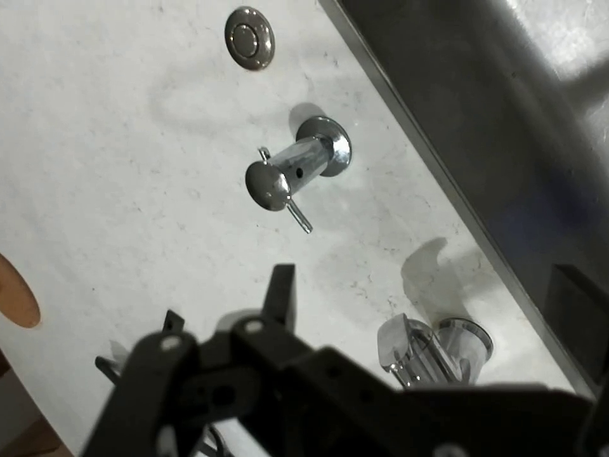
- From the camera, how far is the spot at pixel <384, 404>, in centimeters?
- 8.2 centimeters
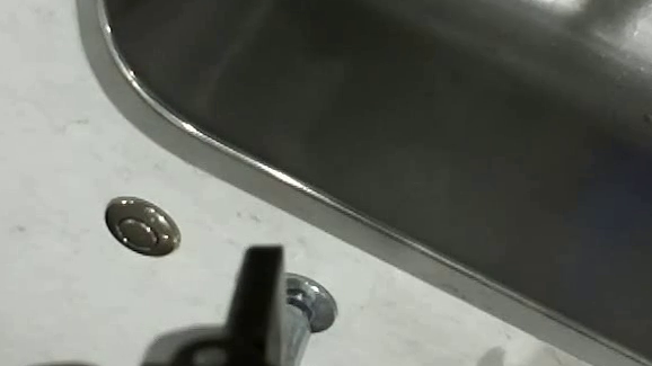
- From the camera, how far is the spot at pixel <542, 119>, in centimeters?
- 56.1 centimeters
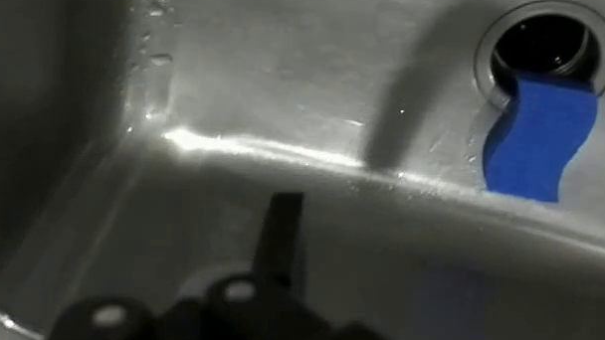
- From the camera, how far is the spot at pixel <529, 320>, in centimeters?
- 63.9 centimeters
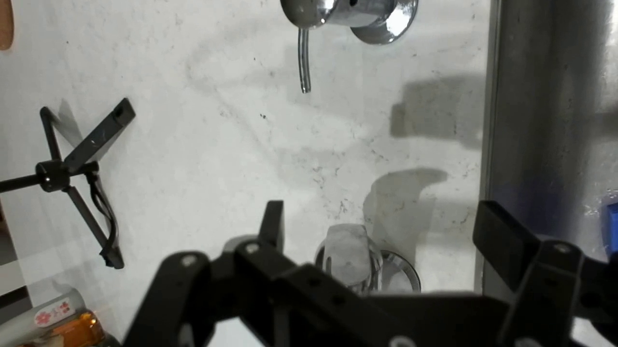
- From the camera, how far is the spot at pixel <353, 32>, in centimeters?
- 24.5 centimeters
